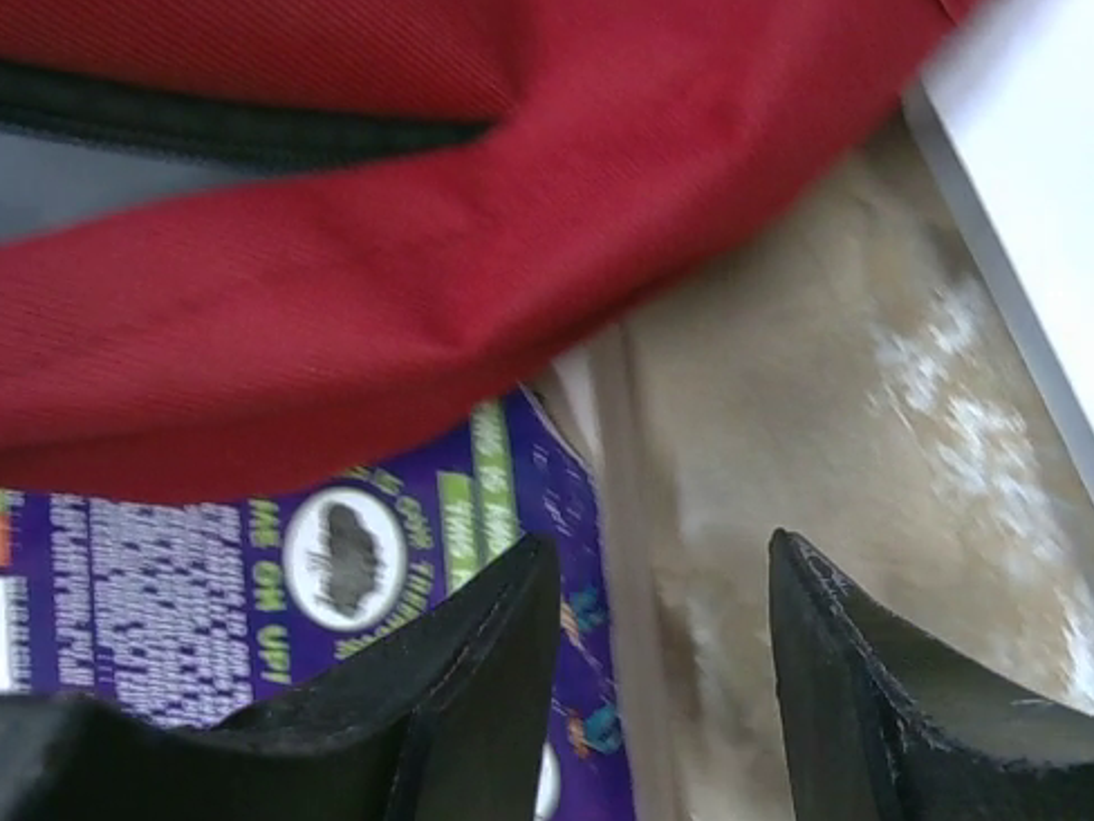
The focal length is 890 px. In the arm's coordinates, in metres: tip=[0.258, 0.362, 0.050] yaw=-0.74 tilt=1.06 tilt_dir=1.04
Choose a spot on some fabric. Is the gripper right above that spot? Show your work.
Fabric: pixel (678, 54)
Spot straight below the gripper: (716, 555)
Offset right in the picture ≈ 0.013 m, ignoring height (the point only appears left of the landing spot because of the viewpoint)
Offset up in the picture ≈ 0.074 m
Picture right, in the arm's axes = (cos(yaw), sin(yaw)) = (cos(-0.74), sin(-0.74)) = (0.738, -0.674)
Picture up, in the arm's axes = (-sin(yaw), cos(yaw)) = (0.674, 0.738)
Move = offset right · picture right + offset up · picture up = 0.013 · (0.738, -0.674) + 0.074 · (0.674, 0.738) = (0.059, 0.046) m
Goal = tip + move = (0.258, 0.362) + (0.059, 0.046) = (0.317, 0.408) m
Length of the move = √(0.059² + 0.046²) = 0.075 m
Lined up (within 0.02 m)? 0.075 ≥ 0.02, so no
